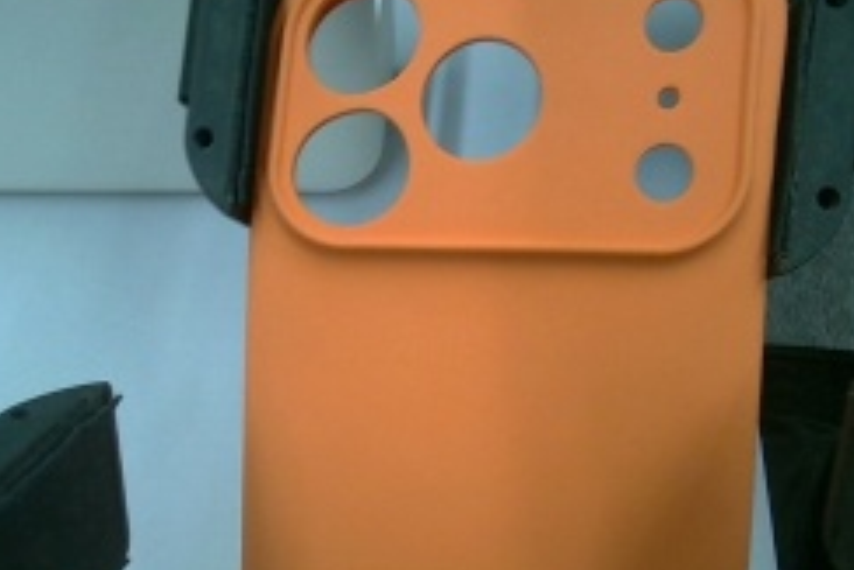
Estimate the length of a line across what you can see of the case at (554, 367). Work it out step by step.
Actual size ≈ 7.3 cm
Edge pixels: (250, 362), (758, 372)
Size in the image = sqrt((758 - 250)^2 + (372 - 362)^2) = 508 px
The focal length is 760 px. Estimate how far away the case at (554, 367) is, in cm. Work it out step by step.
Distance = focal length * actual size / size in the image = 760 * 7.3 / 508 = 10.9 cm
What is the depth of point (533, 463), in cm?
10.4
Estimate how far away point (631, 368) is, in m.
0.108
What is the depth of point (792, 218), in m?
0.104
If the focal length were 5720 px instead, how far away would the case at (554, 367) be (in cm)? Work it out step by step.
Distance = focal length * actual size / size in the image = 5720 * 7.3 / 508 = 82.2 cm
